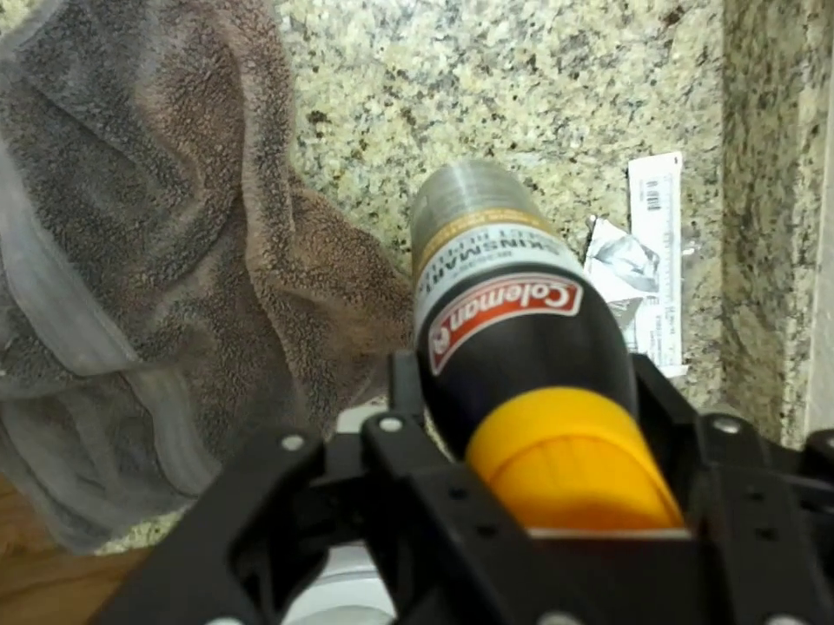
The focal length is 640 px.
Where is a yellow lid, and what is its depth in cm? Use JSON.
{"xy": [572, 450], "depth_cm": 11.1}
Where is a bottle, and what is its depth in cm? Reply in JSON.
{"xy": [511, 303], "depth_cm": 14.6}
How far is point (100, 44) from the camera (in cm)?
33.6
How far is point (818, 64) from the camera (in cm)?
34.6
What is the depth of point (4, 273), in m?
0.377
